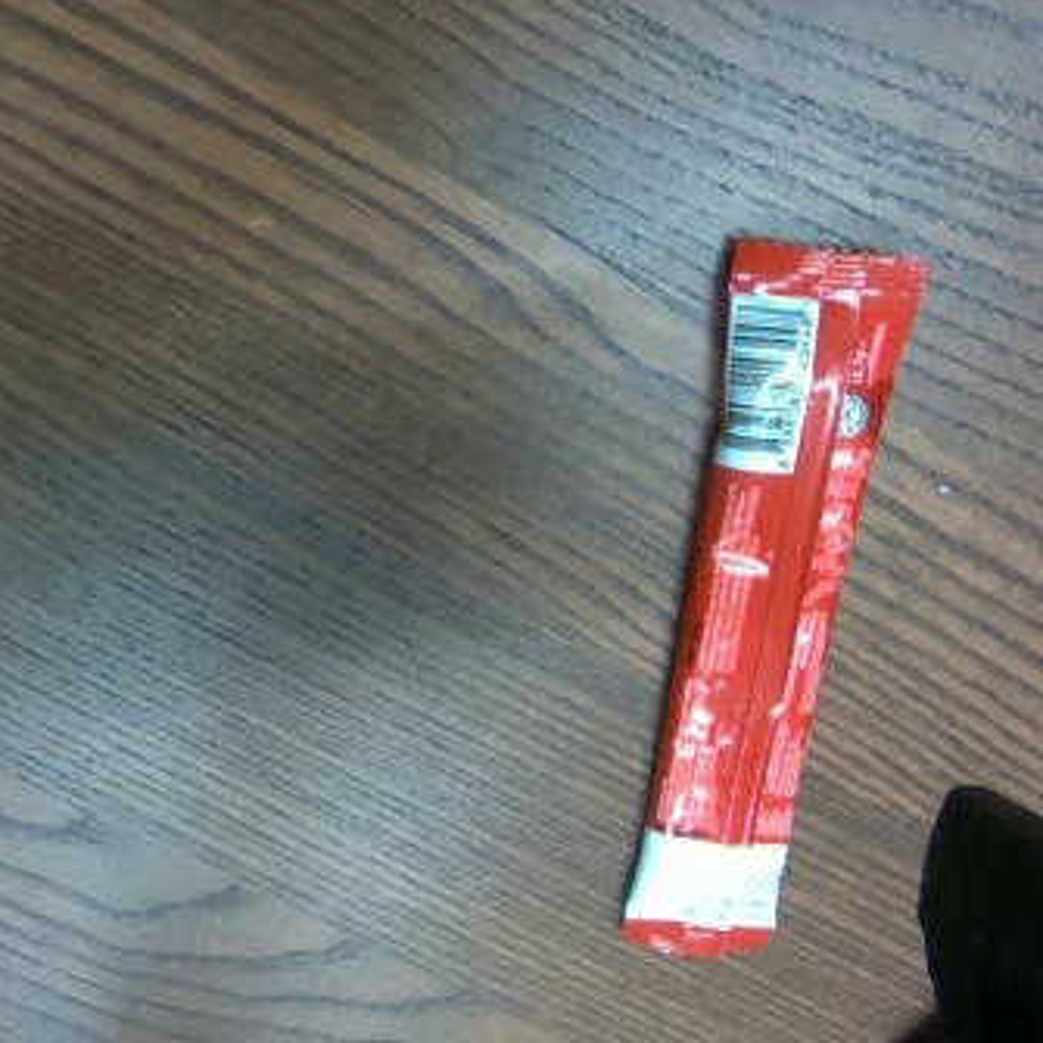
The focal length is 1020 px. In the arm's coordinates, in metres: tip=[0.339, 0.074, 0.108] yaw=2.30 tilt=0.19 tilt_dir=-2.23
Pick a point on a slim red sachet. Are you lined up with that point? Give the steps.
Slim red sachet: at (823, 300)
Going straight down, the gripper lands at: (392, 496)
Error right in the image ≈ 0.080 m
Error up in the image ≈ 0.041 m
Image right, in the arm's axes = (cos(yaw), sin(yaw)) = (cos(2.30), sin(2.30)) = (-0.666, 0.746)
Image up, in the arm's axes = (-sin(yaw), cos(yaw)) = (-0.746, -0.666)
Move = error right * image right + error up * image up = 0.080 * (-0.666, 0.746) + 0.041 * (-0.746, -0.666) = (-0.084, 0.032) m
Goal = tip + move = (0.339, 0.074) + (-0.084, 0.032) = (0.255, 0.106) m
Length of the move = sqrt((-0.084)^2 + 0.032^2) = 0.090 m
Lined up (within 0.02 m)? 0.090 >= 0.02, so no
